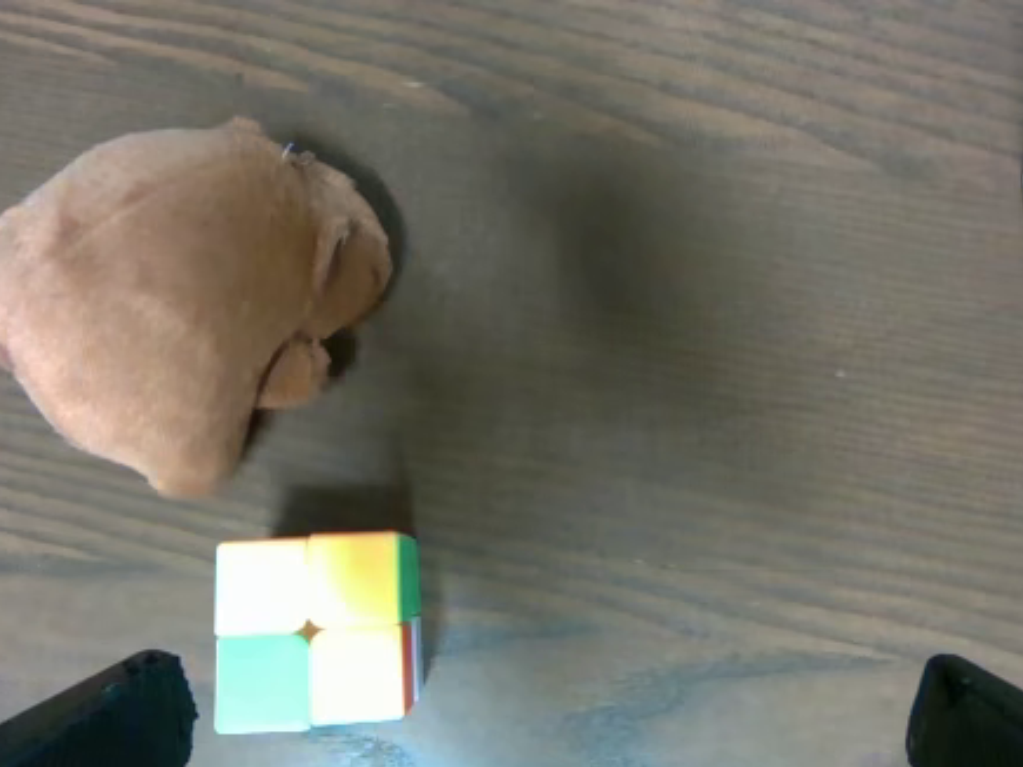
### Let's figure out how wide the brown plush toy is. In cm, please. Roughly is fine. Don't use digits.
ten centimetres

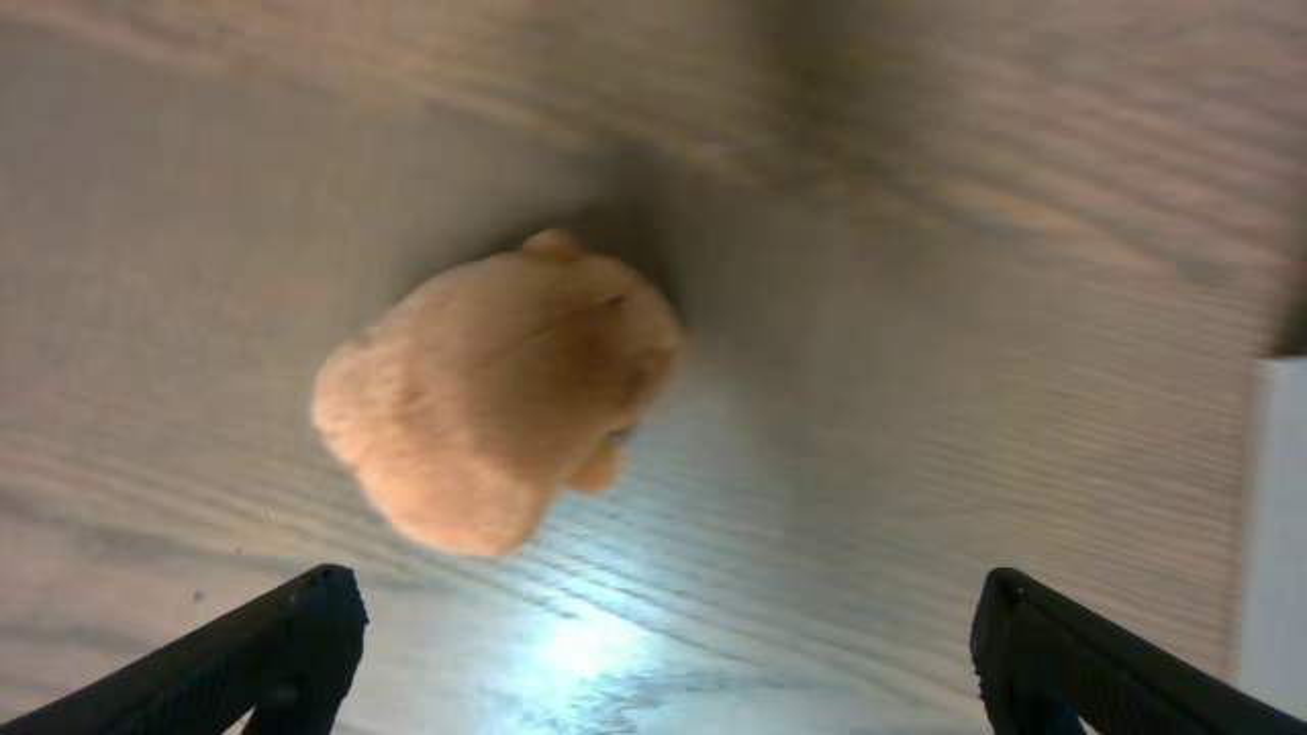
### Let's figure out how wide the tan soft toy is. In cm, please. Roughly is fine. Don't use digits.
ten centimetres

